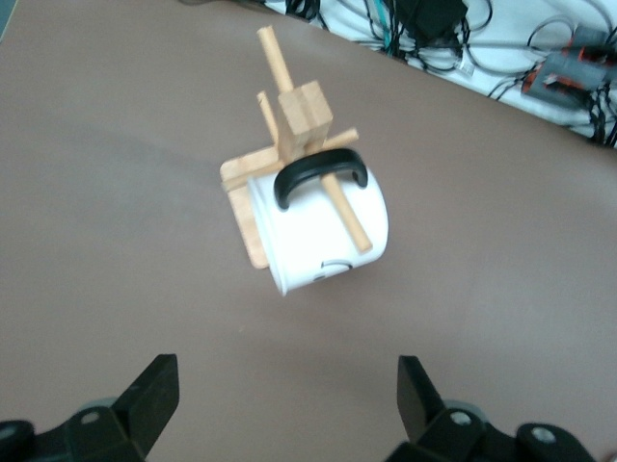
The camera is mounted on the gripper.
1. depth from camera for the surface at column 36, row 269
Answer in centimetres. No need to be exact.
The depth is 51cm.
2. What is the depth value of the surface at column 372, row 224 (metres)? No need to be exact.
It's roughly 0.26m from the lens.
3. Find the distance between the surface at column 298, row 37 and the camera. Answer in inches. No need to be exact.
That's 22in.
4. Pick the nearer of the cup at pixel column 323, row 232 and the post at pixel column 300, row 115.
The post.
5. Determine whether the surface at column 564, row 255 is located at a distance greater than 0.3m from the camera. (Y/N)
Y
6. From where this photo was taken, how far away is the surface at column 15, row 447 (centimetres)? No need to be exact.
Its depth is about 9cm.
